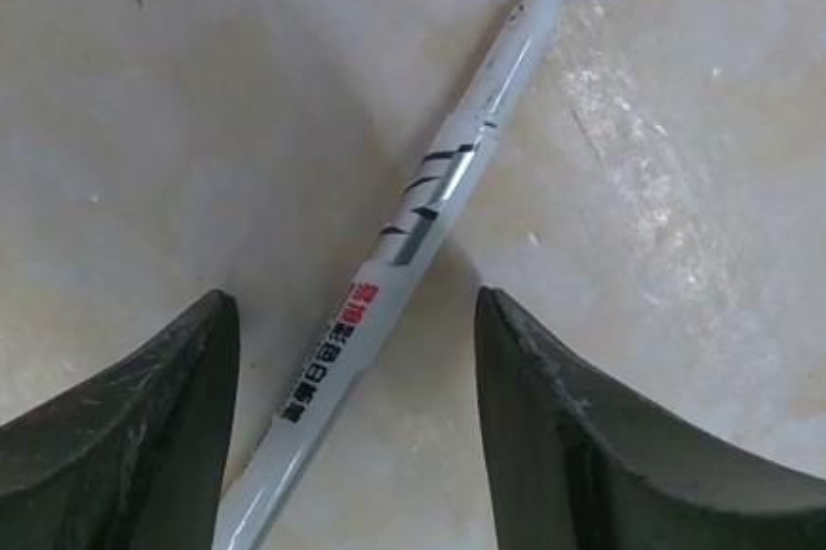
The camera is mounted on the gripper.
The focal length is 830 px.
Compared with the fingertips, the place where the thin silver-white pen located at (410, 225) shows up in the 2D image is higher.
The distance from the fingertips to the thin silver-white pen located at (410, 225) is 1.8 cm.
